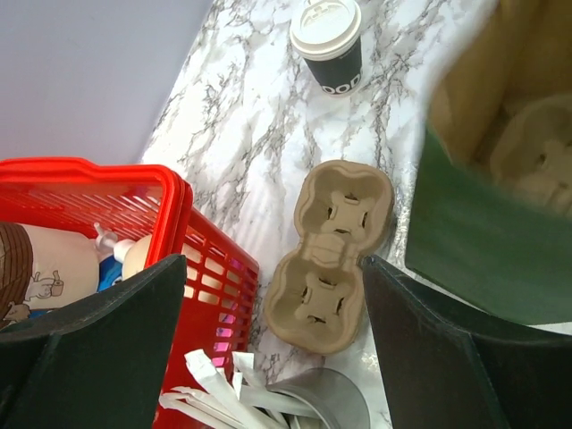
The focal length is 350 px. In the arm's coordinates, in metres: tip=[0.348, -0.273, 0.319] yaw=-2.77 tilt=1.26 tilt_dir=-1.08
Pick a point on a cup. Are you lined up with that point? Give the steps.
Cup: pixel (324, 26)
Going straight down, the gripper lands at: (371, 319)
Gap right in the image ≈ -0.008 m
Gap up in the image ≈ 0.322 m
Image right, in the arm's axes = (cos(yaw), sin(yaw)) = (cos(-2.77), sin(-2.77)) = (-0.932, -0.363)
Image up, in the arm's axes = (-sin(yaw), cos(yaw)) = (0.363, -0.932)
Move = gap right × image right + gap up × image up = -0.008 × (-0.932, -0.363) + 0.322 × (0.363, -0.932) = (0.124, -0.297) m
Goal = tip + move = (0.348, -0.273) + (0.124, -0.297) = (0.472, -0.570) m
Length of the move = √(0.124² + (-0.297)²) = 0.322 m
Lined up (within 0.02 m)? 0.322 ≥ 0.02, so no
